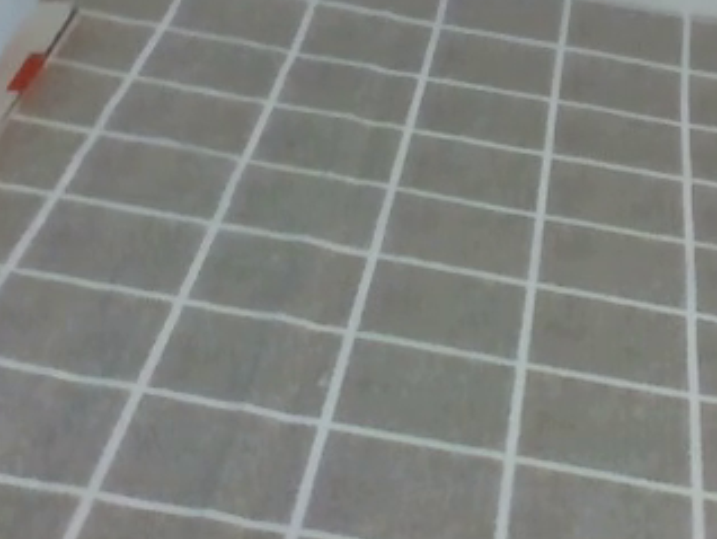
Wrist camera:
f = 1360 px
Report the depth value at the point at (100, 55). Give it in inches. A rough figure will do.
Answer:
Approx. 19 in.
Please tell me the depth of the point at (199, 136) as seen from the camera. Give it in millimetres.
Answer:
Approx. 453 mm.
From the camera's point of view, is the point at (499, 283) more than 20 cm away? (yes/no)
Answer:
Yes.
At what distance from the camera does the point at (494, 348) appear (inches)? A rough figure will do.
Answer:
Approx. 15 in.
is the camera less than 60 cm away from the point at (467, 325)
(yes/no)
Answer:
Yes.
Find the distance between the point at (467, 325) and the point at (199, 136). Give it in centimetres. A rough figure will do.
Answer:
Approx. 12 cm.
